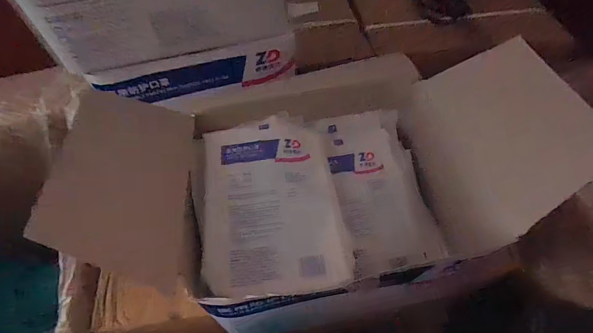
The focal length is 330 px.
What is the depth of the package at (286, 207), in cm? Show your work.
Endpoints: (277, 116), (277, 294)
Real size ≈ 17.8 cm
Size in pixels = 294 − 116 = 178 px
Depth = focal length × real size ÷ size in pixels = 330 × 17.8 ÷ 178 = 33.0 cm
